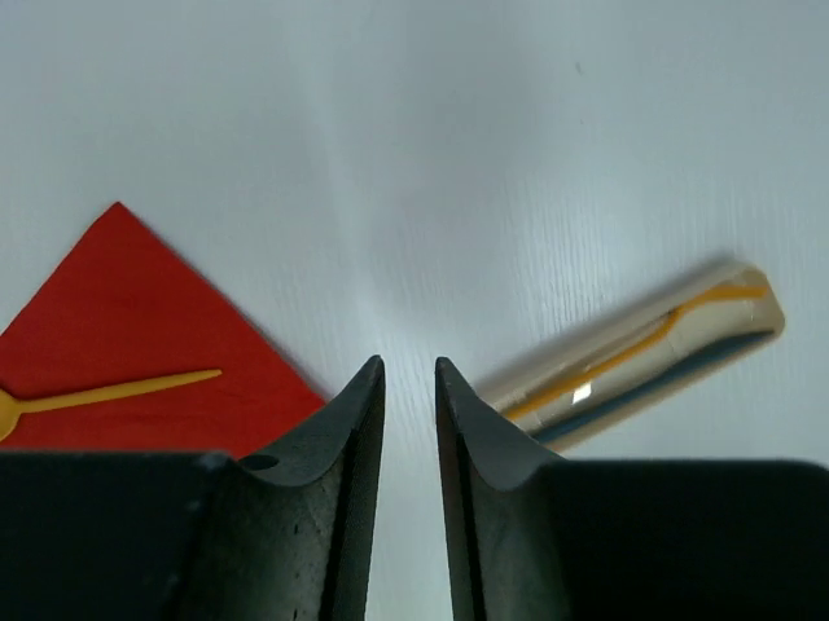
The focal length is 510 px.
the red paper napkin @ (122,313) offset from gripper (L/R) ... 173 mm left
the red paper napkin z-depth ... 300 mm
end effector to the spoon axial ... 68 mm
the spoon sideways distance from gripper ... 245 mm left
